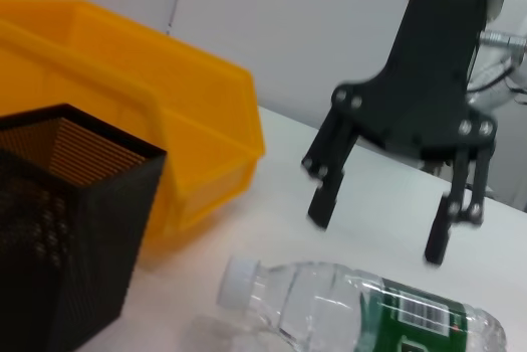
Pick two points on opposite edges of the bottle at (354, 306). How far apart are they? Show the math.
Actual span ≈ 15.5 cm
Opposite edges: (221, 306), (471, 306)
Apparent span = 471 - 221 = 250 px
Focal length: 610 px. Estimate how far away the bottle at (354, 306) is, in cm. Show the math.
Depth = focal length * actual span / apparent span = 610 * 15.5 / 250 = 37.8 cm
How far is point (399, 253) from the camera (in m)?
0.57
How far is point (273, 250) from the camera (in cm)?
50.0
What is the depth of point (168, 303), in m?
0.40
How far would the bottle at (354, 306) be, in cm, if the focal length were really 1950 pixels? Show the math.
Depth = focal length * actual span / apparent span = 1950 * 15.5 / 250 = 120.9 cm
